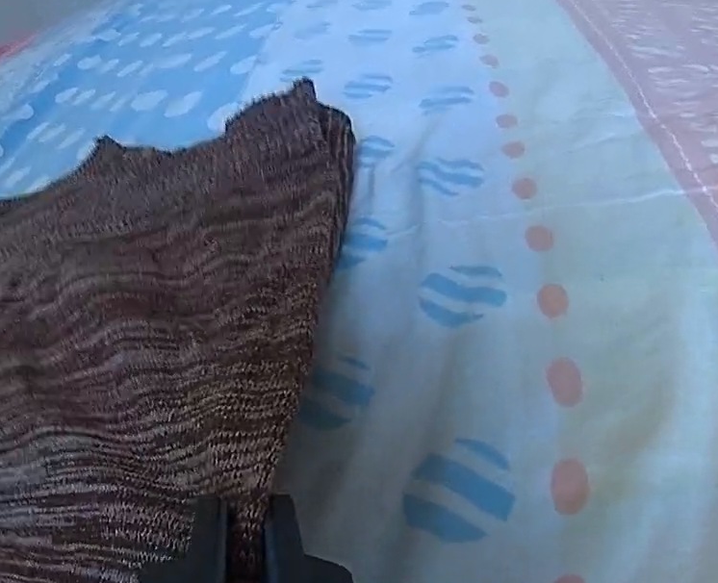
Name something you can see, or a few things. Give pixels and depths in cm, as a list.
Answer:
- bed [664,276]: 18.2 cm

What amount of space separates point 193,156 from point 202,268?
97 millimetres

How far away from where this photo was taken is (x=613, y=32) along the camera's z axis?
326mm

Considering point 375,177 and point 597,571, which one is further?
point 375,177

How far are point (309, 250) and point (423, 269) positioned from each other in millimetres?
42

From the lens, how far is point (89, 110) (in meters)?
0.503

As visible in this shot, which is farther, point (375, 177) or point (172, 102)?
point (172, 102)

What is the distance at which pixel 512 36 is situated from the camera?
34.8cm

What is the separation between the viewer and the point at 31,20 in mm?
2032

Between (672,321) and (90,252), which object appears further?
(90,252)

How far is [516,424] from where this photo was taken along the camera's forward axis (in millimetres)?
159

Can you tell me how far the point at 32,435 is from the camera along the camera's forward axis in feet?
0.624

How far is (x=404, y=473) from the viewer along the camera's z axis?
156 millimetres

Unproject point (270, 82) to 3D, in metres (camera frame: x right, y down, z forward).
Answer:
(-0.054, -0.142, 0.380)

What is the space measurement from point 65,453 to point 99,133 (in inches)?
13.13

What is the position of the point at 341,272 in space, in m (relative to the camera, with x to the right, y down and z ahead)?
(-0.007, -0.007, 0.225)

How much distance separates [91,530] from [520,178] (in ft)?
0.683

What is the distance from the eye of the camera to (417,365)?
0.183 metres
